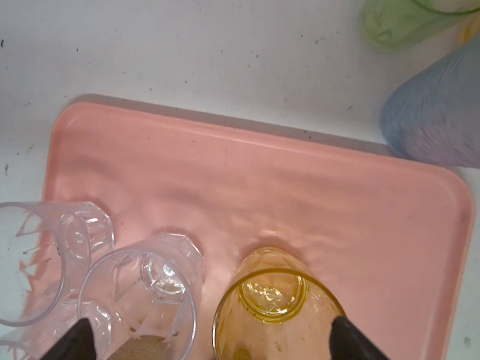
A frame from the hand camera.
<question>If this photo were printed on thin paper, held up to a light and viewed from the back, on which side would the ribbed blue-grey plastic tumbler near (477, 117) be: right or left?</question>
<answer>left</answer>
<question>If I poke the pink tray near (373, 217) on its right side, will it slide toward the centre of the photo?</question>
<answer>yes</answer>
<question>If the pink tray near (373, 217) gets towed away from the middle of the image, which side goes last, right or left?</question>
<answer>left</answer>
